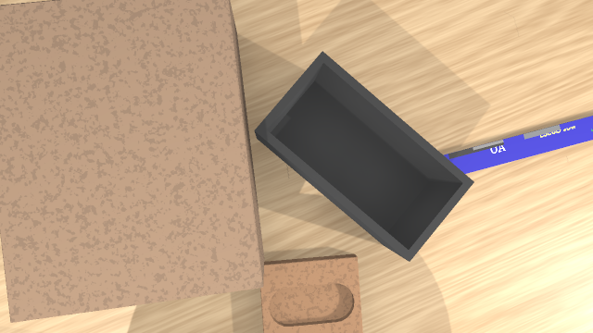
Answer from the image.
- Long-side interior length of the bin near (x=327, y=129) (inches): 4.9 inches
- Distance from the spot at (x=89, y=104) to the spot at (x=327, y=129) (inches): 6.9 inches
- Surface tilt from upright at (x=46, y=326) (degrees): 90°
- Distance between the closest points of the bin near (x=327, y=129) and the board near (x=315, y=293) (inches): 0.8 inches
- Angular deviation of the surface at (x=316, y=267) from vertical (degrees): 90°
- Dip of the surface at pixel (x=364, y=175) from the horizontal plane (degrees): 0°
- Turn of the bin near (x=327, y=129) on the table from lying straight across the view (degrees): 40°
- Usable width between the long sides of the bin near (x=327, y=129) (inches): 2.3 inches
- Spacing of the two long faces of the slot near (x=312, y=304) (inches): 1.2 inches
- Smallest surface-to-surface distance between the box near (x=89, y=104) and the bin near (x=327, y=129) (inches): 0.2 inches
